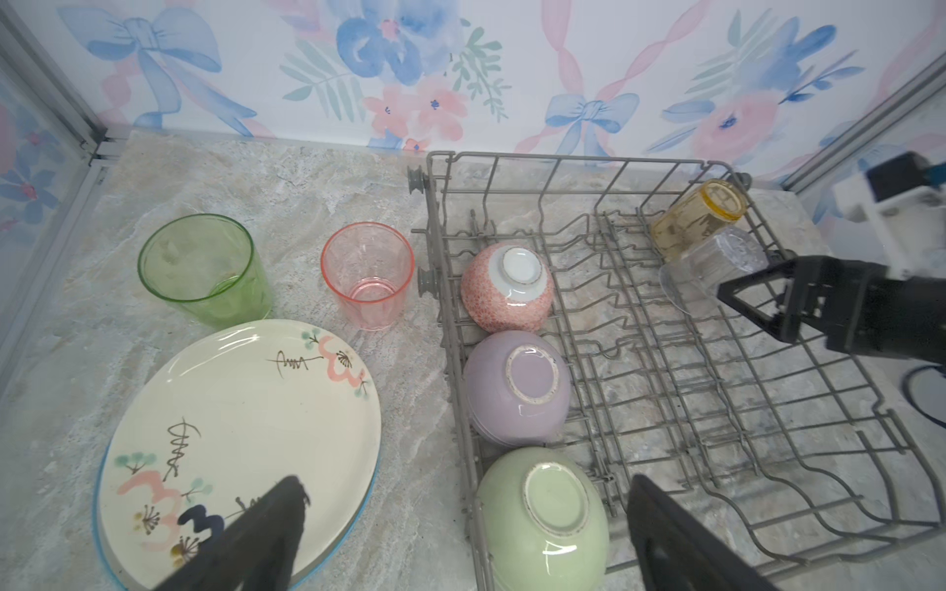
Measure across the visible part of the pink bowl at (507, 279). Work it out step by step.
Physical size ≈ 10.4 cm
Edge pixels: (460, 288), (552, 287)
Apparent size = √((552 - 460)² + (288 - 287)²) = 92 px
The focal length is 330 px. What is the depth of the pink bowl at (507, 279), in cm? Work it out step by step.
Depth = focal length × physical size / apparent size = 330 × 10.4 / 92 = 37.3 cm
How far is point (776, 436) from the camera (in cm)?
41.1
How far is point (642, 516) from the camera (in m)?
0.09
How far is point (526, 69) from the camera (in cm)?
44.6
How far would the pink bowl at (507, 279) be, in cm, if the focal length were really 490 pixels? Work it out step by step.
Depth = focal length × physical size / apparent size = 490 × 10.4 / 92 = 55.4 cm
